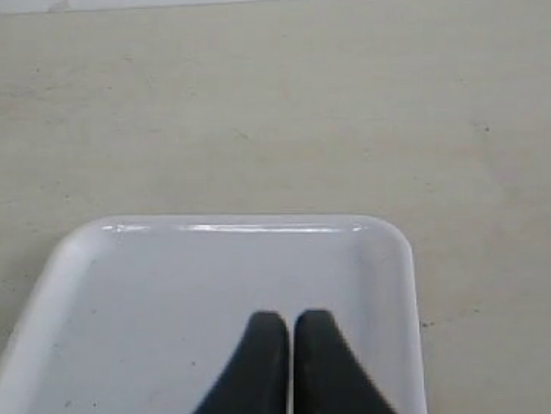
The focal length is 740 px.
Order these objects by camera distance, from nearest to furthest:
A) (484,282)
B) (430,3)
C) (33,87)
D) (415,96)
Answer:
(484,282)
(415,96)
(33,87)
(430,3)

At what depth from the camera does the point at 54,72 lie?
0.590 m

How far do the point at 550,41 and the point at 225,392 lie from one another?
0.542 metres

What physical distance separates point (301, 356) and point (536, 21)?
0.560 meters

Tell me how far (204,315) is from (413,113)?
0.710ft

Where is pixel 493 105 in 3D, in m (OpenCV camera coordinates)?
(0.150, -0.070, 0.502)

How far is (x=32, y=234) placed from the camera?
1.441ft

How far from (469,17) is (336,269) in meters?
0.313

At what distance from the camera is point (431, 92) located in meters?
0.522

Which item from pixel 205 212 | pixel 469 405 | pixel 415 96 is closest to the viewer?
pixel 469 405

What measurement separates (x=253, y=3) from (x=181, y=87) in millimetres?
152

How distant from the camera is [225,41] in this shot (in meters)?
0.610

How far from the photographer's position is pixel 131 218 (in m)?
0.432

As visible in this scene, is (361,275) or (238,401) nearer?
(238,401)

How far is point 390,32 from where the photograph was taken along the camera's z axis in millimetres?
597

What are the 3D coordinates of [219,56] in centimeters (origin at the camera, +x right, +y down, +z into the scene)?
(-4.5, -12.1, 59.0)

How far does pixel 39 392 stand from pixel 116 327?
0.150ft

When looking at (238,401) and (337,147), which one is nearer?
(238,401)

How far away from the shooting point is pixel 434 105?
508 millimetres

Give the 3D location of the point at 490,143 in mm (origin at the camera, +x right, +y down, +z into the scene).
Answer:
(138, -41, 469)

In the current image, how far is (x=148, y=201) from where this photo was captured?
45.3 centimetres

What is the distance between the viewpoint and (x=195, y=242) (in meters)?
0.418

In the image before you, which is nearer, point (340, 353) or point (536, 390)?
point (340, 353)
